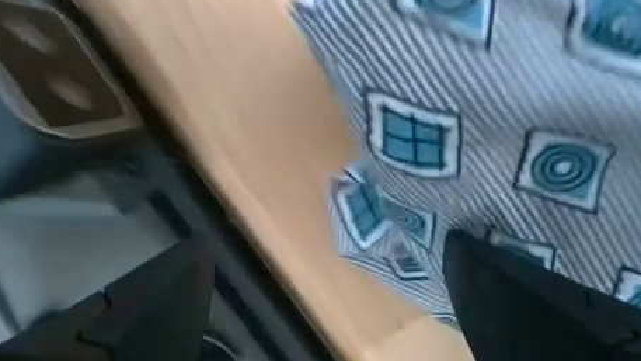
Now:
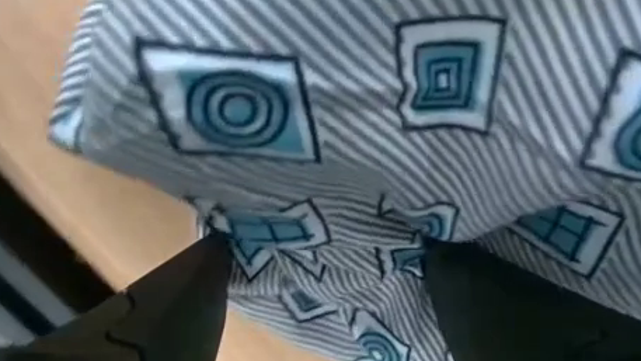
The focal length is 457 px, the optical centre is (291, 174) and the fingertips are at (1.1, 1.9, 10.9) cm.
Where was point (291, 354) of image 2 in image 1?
[396, 302]
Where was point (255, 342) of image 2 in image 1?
[368, 289]
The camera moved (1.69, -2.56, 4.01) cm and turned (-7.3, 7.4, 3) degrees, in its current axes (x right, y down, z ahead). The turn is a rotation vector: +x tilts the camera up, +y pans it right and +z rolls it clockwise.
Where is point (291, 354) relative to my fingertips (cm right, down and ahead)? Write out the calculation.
Same point in image 1: (396, 302)
Lens distortion: small
With the camera's turn undone = (396, 302) rotated by (7.3, -7.4, -3) degrees = (338, 235)
Shift in y = 235 - 354 = -119 px
Pixels from centre = 235 - 174 = 61 px
Depth = (focal length * move down - pixels from centre * move ahead) / shift = (457 * (-2.56) - 61 * 4.01) / (-119) = (-1169.92 - 244.61) / (-119) = -1414.53 / (-119) = 11.9 cm
Right of the camera = (x - centre x) * depth / focal length = (291 - 291) * 11.9 / 457 = 0.0 cm
Down from the camera = (y - centre y) * depth / focal length = (354 - 174) * 11.9 / 457 = 4.7 cm
Offset = (right, down, depth) - fingertips = (0.0, 4.7, 11.9) - (1.1, 1.9, 10.9) = (-1.1, 2.8, 1.0) cm
Would the fingertips close on that exact spot? no
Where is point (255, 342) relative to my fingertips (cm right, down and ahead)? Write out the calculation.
Same point in image 1: (368, 289)
Lens distortion: small
With the camera's turn undone = (368, 289) rotated by (7.3, -7.4, -3) degrees = (311, 225)
Shift in y = 225 - 342 = -117 px
Pixels from centre = 225 - 174 = 51 px
Depth = (focal length * move down - pixels from centre * move ahead) / shift = (457 * (-2.56) - 51 * 4.01) / (-117) = (-1169.92 - 204.51) / (-117) = -1374.43 / (-117) = 11.7 cm
Right of the camera = (x - centre x) * depth / focal length = (255 - 291) * 11.7 / 457 = -0.9 cm
Down from the camera = (y - centre y) * depth / focal length = (342 - 174) * 11.7 / 457 = 4.3 cm
Offset = (right, down, depth) - fingertips = (-0.9, 4.3, 11.7) - (1.1, 1.9, 10.9) = (-2.0, 2.4, 0.8) cm
Would the fingertips close on that exact spot? no
